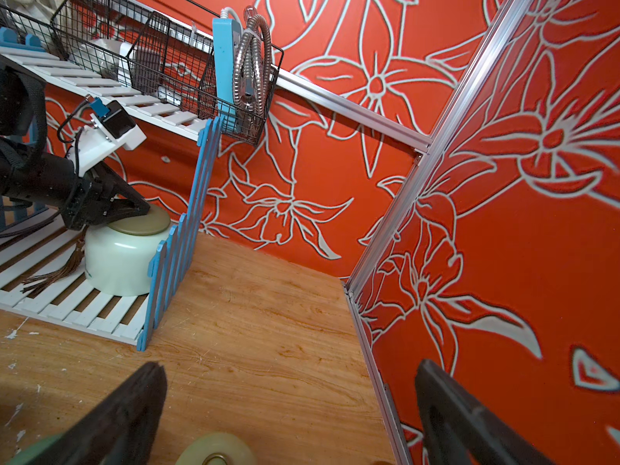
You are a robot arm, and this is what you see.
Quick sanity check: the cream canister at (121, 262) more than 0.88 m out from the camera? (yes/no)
No
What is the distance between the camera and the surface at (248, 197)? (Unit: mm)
The camera is 658 mm from the surface at (248, 197).
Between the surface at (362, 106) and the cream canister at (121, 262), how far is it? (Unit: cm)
About 54.7 cm, straight-line.
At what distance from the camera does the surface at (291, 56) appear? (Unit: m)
About 0.532 m.
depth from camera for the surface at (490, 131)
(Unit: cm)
Estimated at 50.5 cm.
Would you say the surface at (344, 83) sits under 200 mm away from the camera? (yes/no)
No
